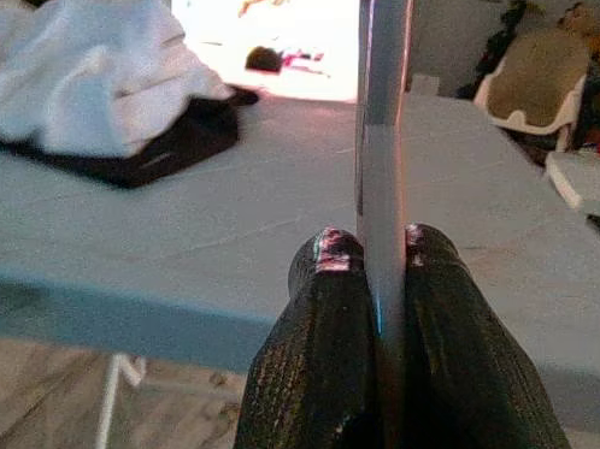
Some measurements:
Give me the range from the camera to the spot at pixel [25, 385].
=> about 111.8 cm
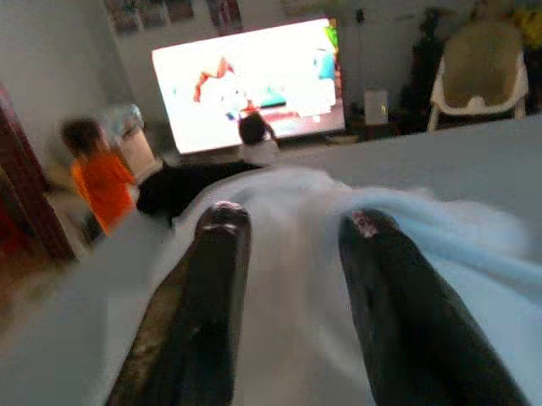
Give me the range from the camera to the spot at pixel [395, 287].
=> about 6.5 cm
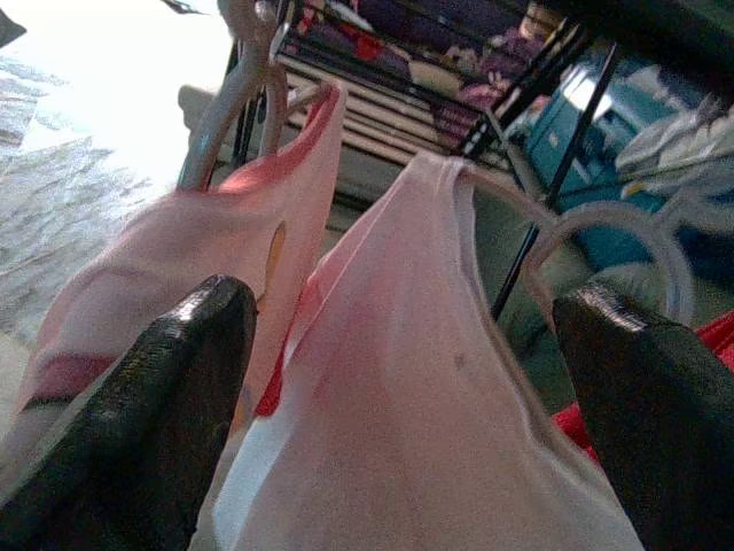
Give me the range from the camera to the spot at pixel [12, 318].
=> about 81.8 cm
